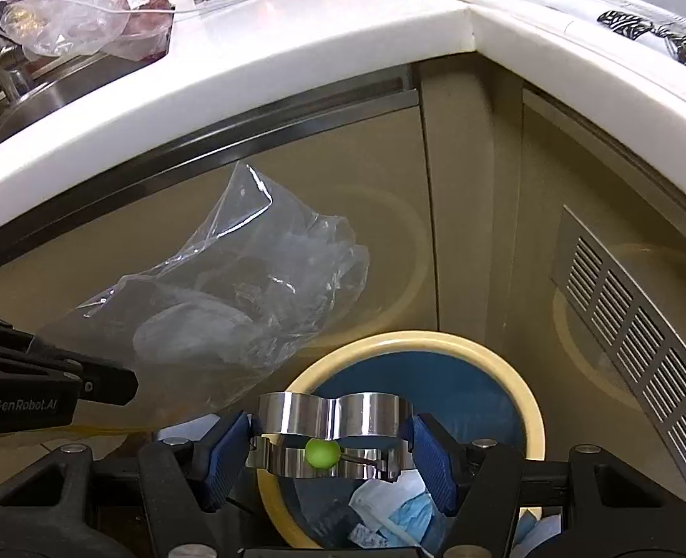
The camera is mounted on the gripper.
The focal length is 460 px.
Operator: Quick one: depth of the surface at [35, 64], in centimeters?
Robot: The surface at [35, 64] sits about 56.3 cm away.
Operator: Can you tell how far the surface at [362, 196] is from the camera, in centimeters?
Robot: The camera is 41.2 cm from the surface at [362, 196].
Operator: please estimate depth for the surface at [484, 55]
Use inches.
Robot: The depth is 12.4 in.
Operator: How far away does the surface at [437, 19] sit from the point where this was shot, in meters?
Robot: Estimated at 0.302 m.
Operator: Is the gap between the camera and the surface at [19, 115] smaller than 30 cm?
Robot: No
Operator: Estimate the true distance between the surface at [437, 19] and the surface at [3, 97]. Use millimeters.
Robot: They're about 734 mm apart.
